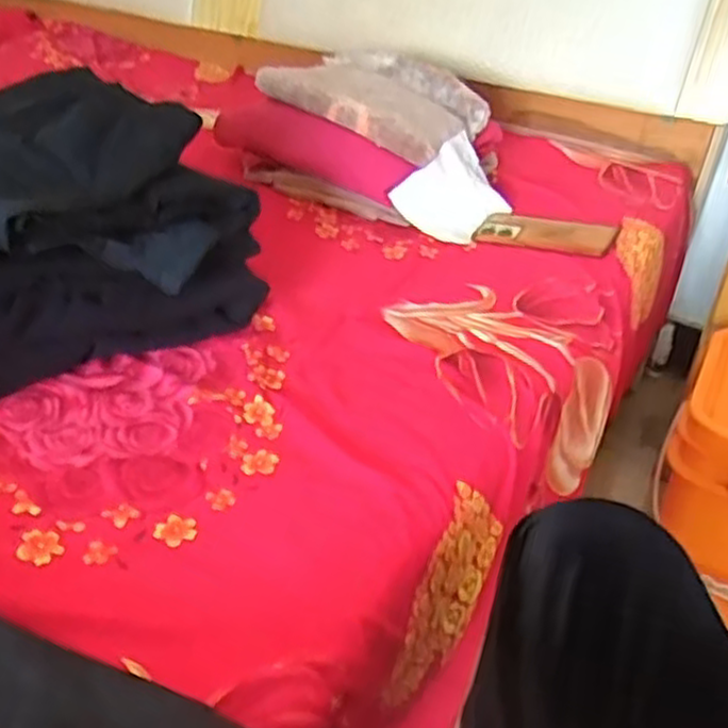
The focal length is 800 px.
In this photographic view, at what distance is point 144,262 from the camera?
27.45 inches

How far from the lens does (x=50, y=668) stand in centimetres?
42.8

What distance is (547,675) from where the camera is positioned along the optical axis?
464 mm

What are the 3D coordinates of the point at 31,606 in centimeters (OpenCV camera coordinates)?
(-21.1, 15.3, 50.1)

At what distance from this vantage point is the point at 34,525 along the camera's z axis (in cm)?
56.8

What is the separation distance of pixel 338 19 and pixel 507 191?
43.9 centimetres

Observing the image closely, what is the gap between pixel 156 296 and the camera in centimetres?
75.4

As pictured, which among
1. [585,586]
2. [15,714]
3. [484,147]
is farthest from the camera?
[484,147]

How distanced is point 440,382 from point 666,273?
609mm

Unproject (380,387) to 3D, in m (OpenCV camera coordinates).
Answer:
(0.014, 0.021, 0.699)

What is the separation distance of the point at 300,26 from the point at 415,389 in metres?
0.923

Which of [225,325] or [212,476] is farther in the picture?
[225,325]

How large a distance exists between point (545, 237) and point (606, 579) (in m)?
0.576

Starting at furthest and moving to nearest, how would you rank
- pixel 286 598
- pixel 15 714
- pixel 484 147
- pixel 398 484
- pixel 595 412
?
1. pixel 484 147
2. pixel 595 412
3. pixel 398 484
4. pixel 286 598
5. pixel 15 714

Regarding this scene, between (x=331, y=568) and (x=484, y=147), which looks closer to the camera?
(x=331, y=568)

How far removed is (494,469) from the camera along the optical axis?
64.7 centimetres

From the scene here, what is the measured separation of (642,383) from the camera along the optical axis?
1.371 meters

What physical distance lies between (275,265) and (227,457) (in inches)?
12.29

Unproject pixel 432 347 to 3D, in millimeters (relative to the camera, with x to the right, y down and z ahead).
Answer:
(65, -16, 769)

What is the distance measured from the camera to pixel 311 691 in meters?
0.463

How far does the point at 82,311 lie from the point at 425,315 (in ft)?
1.119

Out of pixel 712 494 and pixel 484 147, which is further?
pixel 484 147

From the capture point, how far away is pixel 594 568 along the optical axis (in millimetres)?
465
